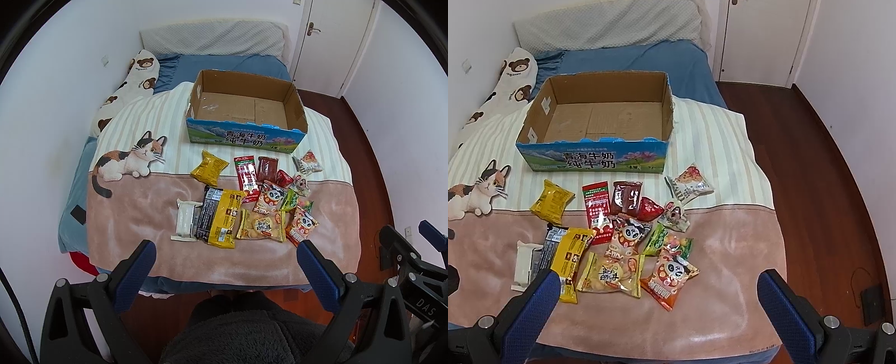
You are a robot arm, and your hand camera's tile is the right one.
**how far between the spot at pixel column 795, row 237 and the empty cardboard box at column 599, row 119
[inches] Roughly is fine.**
Approx. 53 in.

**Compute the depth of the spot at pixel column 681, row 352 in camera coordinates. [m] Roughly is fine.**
Approx. 0.34 m.

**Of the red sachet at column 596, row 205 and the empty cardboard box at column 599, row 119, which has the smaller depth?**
The red sachet.

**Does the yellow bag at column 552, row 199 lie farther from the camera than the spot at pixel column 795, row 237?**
No.

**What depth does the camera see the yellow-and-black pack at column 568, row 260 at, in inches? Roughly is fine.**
Approx. 17 in.

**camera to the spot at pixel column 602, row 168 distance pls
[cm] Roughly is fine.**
Approx. 55 cm.

